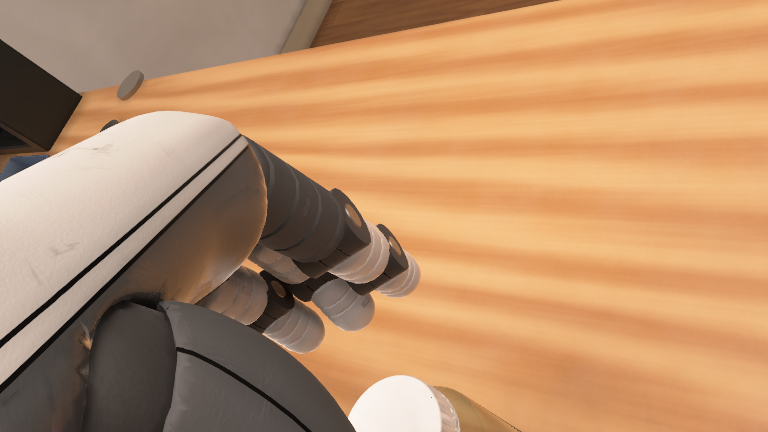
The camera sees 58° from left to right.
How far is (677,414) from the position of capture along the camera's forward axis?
0.39 m

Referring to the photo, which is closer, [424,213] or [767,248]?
[767,248]

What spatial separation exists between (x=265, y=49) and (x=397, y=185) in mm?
2143

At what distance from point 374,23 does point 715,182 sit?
224.2 centimetres

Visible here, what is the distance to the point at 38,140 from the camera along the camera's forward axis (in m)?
1.20

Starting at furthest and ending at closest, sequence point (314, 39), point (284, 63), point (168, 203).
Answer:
point (314, 39) > point (284, 63) > point (168, 203)

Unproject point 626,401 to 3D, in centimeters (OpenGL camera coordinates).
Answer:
(14.3, -11.0, -41.0)

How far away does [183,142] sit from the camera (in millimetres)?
142

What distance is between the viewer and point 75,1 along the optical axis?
210.2 centimetres

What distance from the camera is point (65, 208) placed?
0.10 metres

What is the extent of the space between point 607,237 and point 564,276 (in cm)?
3.9

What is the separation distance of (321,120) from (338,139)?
0.05 meters

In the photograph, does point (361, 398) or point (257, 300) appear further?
point (361, 398)

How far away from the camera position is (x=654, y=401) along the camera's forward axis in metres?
0.40

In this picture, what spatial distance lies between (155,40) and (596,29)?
6.573ft

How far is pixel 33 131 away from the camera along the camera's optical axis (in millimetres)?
1198

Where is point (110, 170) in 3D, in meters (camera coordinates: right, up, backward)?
(-0.047, 0.008, -0.119)

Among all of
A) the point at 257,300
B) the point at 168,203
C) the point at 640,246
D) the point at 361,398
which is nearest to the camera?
the point at 168,203

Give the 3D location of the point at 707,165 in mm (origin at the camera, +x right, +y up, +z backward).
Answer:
(212, 33, -456)

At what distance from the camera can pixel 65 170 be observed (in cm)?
11.6

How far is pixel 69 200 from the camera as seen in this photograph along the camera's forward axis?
10.7 centimetres

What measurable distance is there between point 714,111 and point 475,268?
0.20 metres
